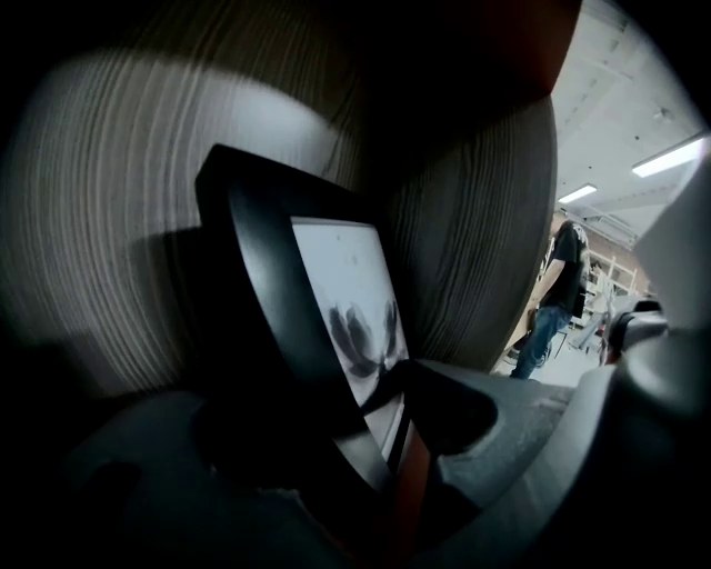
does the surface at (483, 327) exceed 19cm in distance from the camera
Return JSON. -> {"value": false}
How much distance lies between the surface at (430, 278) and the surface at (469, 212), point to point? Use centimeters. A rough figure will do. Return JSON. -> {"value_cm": 6}
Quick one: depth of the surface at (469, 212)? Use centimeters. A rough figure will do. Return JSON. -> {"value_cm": 10}
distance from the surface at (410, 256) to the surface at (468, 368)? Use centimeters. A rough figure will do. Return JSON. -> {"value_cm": 11}
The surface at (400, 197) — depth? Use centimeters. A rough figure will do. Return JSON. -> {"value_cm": 12}
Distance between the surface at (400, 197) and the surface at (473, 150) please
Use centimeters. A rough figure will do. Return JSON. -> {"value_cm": 6}
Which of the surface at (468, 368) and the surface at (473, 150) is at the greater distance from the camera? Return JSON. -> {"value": "surface at (468, 368)"}
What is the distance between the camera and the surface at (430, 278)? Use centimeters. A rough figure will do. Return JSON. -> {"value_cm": 12}
